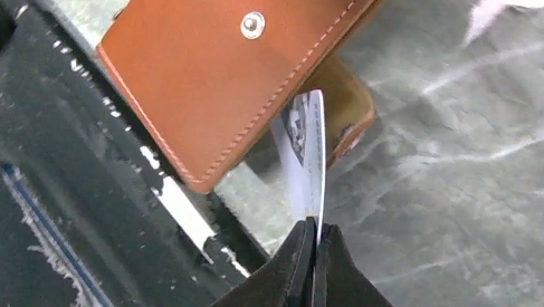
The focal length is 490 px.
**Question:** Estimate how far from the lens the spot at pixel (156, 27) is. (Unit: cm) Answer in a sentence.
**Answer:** The depth is 17.0 centimeters.

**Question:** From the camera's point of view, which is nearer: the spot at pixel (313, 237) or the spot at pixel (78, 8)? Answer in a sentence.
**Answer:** The spot at pixel (313, 237) is closest.

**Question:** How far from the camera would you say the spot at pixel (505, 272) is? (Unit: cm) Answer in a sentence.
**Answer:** The depth is 14.7 centimeters.

